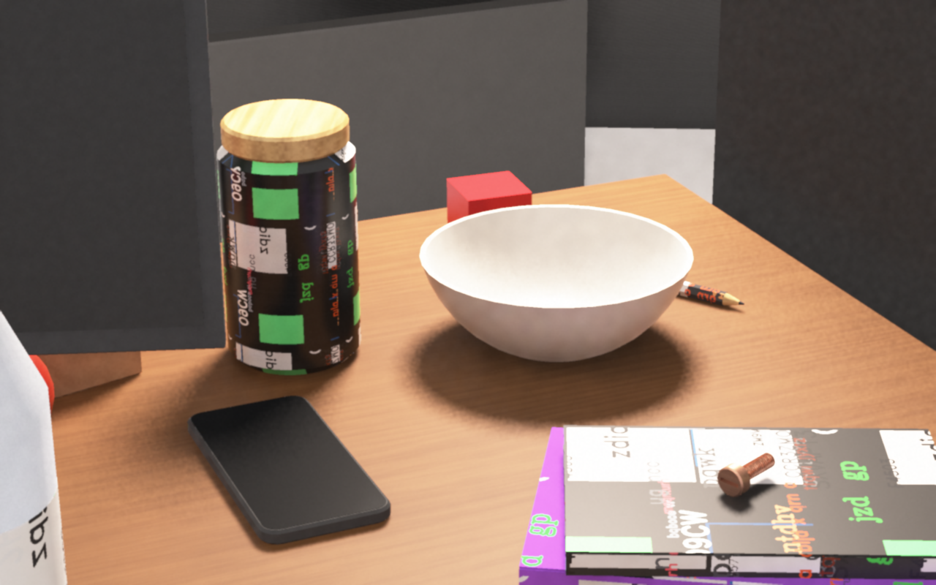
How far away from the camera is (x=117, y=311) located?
89.3 cm

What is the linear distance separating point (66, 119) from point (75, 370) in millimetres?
300

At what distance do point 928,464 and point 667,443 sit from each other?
5.00 inches

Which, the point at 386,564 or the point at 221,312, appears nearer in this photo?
the point at 221,312

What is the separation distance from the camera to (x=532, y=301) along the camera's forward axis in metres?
1.23

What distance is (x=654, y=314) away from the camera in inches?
44.99

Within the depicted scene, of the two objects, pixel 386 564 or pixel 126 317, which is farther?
pixel 386 564

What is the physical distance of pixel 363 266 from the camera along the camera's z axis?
4.274 ft

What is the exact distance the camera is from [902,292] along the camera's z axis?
4.214 ft

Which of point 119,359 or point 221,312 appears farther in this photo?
point 119,359

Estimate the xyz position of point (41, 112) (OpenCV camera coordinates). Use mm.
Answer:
(-181, -76, 854)

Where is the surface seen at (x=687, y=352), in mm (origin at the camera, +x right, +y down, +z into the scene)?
(128, 35, 1178)

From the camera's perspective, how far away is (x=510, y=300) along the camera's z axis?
1231 millimetres

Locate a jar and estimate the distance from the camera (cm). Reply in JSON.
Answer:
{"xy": [289, 236], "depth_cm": 111.4}

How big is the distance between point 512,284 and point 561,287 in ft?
0.10

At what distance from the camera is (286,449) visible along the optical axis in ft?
3.45

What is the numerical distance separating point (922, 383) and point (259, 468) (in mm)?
380

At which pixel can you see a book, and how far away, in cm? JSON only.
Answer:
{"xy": [764, 529], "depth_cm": 92.5}

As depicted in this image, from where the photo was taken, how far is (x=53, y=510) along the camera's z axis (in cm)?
71.5
